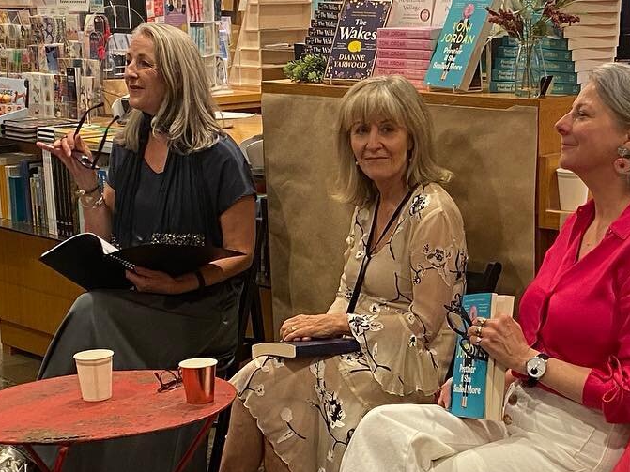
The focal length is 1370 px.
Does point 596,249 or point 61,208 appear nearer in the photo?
point 596,249

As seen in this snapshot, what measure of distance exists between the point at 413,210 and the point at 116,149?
136 cm

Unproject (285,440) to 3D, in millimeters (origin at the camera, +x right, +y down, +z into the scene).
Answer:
(-74, 519, 3463)

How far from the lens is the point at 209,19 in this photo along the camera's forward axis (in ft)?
20.2

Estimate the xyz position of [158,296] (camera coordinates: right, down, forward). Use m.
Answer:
(-0.48, 0.19, 4.20)

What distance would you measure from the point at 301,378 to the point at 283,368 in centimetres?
5

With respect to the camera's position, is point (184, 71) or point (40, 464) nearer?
point (40, 464)

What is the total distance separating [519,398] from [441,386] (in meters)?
0.46

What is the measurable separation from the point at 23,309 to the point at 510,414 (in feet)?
12.0

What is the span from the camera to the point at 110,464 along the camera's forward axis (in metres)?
3.91

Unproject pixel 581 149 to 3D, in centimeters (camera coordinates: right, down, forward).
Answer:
(56, -18, 288)

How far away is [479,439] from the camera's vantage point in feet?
9.83

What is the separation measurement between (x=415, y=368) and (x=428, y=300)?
6.8 inches

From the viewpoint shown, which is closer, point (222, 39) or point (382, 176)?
point (382, 176)

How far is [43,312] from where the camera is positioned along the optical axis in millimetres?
6056

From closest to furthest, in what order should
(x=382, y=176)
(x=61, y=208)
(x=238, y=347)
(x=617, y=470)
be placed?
1. (x=617, y=470)
2. (x=382, y=176)
3. (x=238, y=347)
4. (x=61, y=208)

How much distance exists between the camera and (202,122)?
429cm

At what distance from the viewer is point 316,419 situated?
3480mm

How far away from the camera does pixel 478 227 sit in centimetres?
368

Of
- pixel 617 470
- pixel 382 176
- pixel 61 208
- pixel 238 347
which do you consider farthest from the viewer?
pixel 61 208

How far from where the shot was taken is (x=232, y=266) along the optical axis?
4.19 metres

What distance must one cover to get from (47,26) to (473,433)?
383cm

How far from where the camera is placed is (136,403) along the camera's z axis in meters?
3.12
